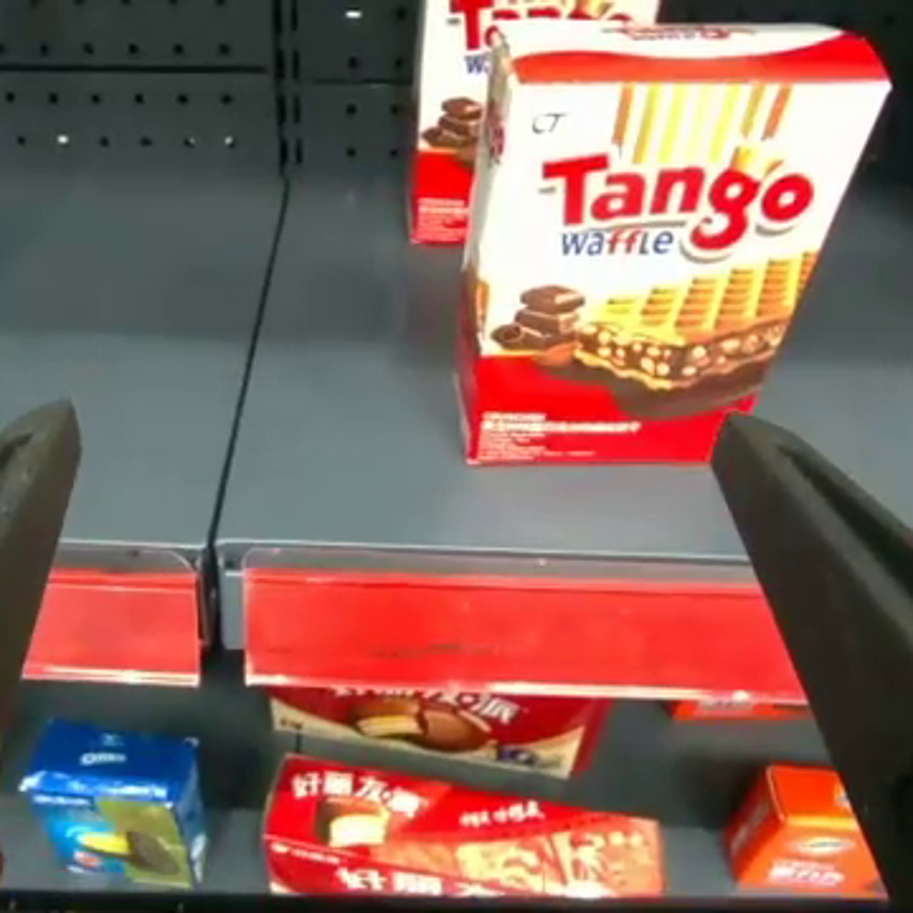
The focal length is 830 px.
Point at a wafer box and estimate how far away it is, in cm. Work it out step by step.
Position in the image: (668, 242)
Opposite edges: (468, 242), (823, 246)
Size in pixels = sqrt((823 - 468)^2 + (246 - 242)^2) = 355 px
Physical size ≈ 10.3 cm
Depth = focal length * physical size / size in pixels = 830 * 10.3 / 355 = 24.1 cm
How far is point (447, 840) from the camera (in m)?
0.473
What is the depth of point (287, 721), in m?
0.622
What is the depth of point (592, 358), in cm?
26.6
